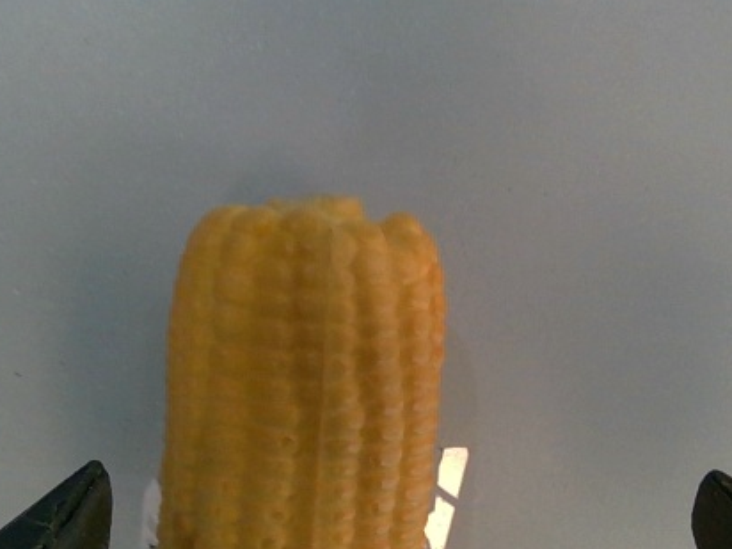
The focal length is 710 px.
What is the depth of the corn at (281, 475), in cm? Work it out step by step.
Real size: about 4.6 cm
Opposite edges: (163, 469), (432, 484)
Apparent size = sqrt((432 - 163)^2 + (484 - 469)^2) = 269 px
Distance = focal length * real size / apparent size = 710 * 4.6 / 269 = 12.1 cm
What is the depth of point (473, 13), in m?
0.156
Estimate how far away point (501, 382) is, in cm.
16.1
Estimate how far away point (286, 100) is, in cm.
15.7
